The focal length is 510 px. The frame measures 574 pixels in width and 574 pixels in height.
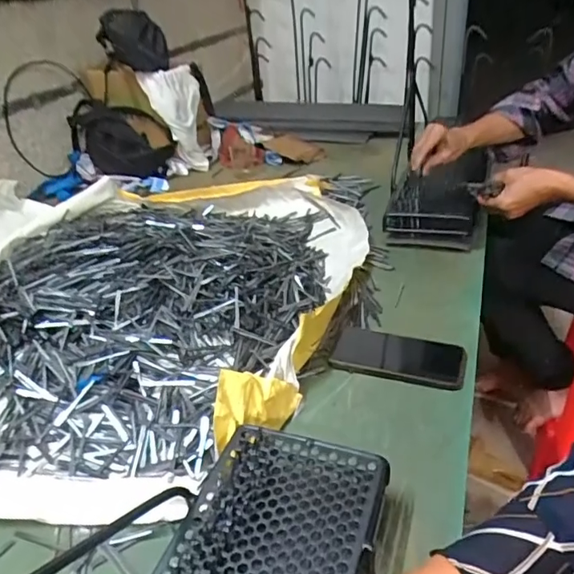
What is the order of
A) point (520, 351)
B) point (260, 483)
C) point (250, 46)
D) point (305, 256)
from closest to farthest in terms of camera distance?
point (260, 483), point (305, 256), point (520, 351), point (250, 46)

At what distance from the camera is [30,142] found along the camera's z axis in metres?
1.286

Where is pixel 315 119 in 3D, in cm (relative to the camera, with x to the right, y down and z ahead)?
(8.5, -50.1, 151.8)

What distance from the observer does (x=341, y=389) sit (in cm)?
62.9

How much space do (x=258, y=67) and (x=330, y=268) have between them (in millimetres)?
1760

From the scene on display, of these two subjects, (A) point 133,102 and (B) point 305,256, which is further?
(A) point 133,102

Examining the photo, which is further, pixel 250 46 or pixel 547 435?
pixel 250 46

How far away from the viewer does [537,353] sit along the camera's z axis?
4.216 ft

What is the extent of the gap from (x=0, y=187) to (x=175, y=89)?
493 millimetres

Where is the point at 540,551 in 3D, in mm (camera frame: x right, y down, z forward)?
(143, 149, 287)

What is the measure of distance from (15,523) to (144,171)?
1.006 meters

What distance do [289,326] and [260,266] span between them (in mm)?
135

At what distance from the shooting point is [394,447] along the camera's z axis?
1.755 ft

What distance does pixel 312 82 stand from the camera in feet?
8.148

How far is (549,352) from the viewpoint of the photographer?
1.274 m

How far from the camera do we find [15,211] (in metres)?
1.231

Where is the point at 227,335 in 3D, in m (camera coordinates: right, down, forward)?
(-0.083, 0.067, 0.706)

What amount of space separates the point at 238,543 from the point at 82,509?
197mm

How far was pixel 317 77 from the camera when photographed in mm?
2437

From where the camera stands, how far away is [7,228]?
1.067m

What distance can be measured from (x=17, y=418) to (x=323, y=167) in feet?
3.332

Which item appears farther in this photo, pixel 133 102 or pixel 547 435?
pixel 133 102

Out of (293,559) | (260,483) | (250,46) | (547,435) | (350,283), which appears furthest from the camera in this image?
(250,46)
